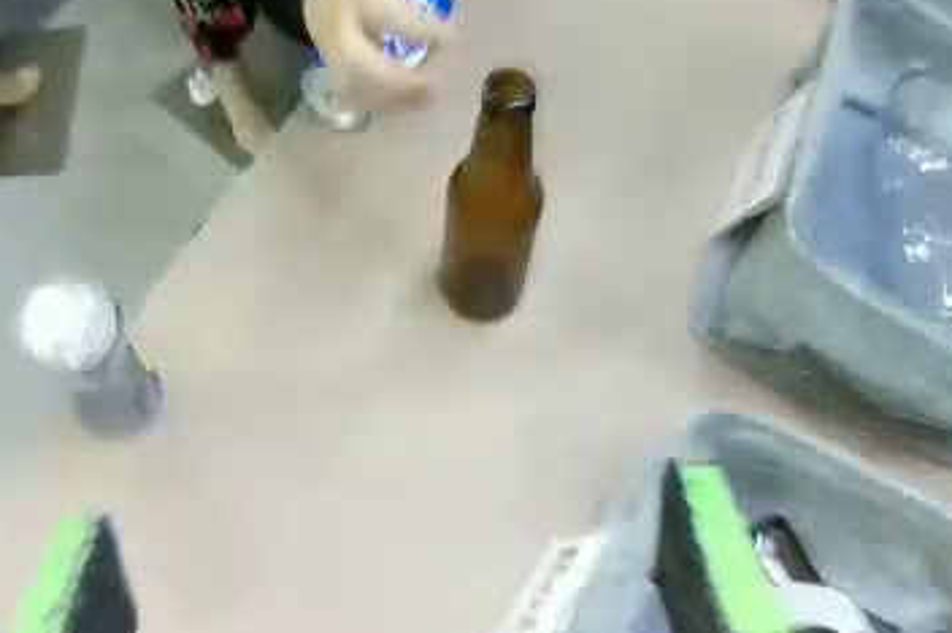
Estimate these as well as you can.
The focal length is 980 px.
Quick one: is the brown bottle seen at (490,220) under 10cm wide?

yes

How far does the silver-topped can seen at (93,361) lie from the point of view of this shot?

approx. 48.1cm

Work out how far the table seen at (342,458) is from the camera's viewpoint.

approx. 55.4cm

